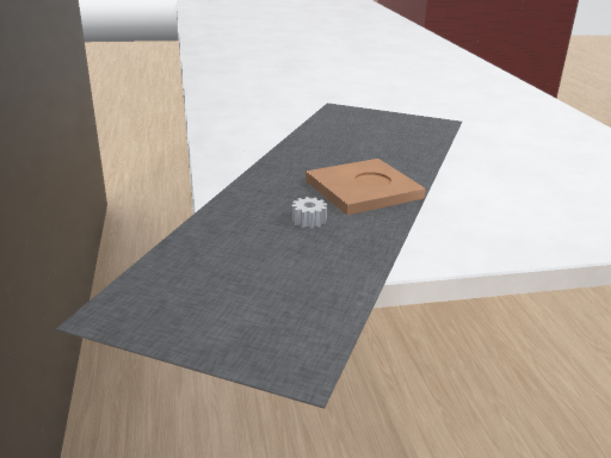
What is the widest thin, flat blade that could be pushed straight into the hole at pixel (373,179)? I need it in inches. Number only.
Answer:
1.7
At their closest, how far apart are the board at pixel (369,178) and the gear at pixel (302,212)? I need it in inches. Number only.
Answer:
1.0
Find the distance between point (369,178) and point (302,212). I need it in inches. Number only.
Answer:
5.4
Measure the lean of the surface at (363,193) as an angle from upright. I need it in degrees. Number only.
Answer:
89
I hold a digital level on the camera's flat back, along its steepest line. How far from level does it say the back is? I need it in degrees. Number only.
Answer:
61
